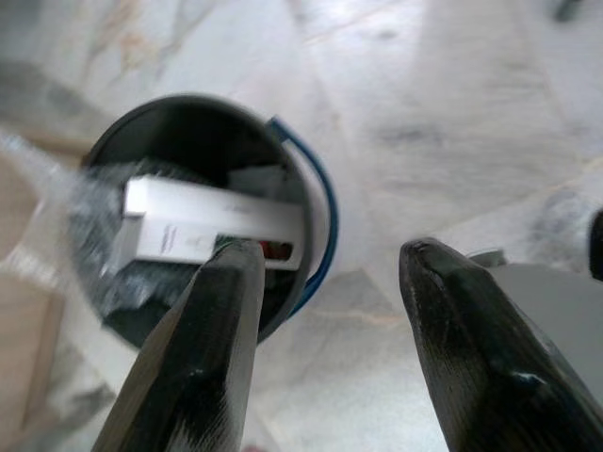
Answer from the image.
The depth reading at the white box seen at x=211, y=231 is 0.518 meters.
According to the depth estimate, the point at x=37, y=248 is 0.413 meters from the camera.
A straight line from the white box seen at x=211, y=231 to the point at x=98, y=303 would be 0.161 meters long.
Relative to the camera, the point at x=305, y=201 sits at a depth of 0.384 meters.
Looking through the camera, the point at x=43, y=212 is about 0.406 meters away.
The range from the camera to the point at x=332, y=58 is 0.645 meters.
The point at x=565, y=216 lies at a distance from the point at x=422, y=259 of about 0.602 meters.
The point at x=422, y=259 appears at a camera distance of 0.086 meters.
